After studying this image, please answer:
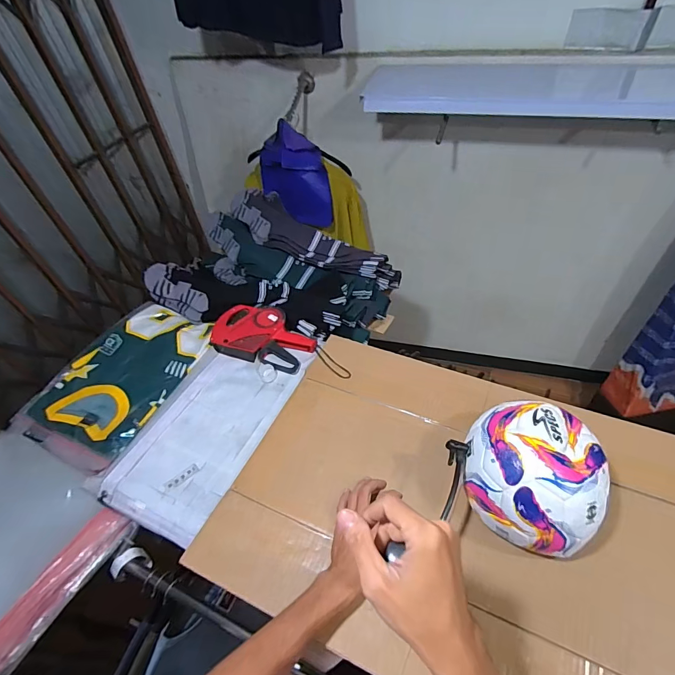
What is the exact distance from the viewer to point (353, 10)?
145.5 cm

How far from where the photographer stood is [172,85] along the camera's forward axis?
182.0 cm

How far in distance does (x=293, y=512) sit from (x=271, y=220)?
2.796 ft

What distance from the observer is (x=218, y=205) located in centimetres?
197.3

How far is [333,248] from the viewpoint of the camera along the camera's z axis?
3.938ft

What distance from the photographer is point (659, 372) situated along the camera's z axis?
4.687 ft

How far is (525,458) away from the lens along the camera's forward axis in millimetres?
490

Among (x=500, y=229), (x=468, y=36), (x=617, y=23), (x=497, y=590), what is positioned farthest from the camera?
(x=500, y=229)

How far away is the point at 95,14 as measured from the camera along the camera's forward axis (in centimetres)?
171.0

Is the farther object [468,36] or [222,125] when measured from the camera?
[222,125]

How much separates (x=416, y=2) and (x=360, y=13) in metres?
0.200

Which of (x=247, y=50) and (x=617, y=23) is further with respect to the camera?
(x=247, y=50)

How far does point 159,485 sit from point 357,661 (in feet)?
1.409

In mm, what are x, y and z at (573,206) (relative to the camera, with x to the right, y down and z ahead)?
(964, -529, 1574)

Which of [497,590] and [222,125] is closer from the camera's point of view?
[497,590]

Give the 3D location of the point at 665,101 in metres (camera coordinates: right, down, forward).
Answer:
(1.086, -0.775, 1.276)

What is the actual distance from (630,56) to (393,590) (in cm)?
171.2

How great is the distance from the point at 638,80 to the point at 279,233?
1.275 meters

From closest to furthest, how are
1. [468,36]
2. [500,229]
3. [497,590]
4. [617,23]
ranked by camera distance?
[497,590] → [617,23] → [468,36] → [500,229]

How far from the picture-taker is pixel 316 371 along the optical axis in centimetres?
82.8

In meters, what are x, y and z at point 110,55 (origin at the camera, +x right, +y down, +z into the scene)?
(-0.916, -1.145, 1.789)

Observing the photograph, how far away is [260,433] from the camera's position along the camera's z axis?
0.769 meters

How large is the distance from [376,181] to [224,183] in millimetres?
691
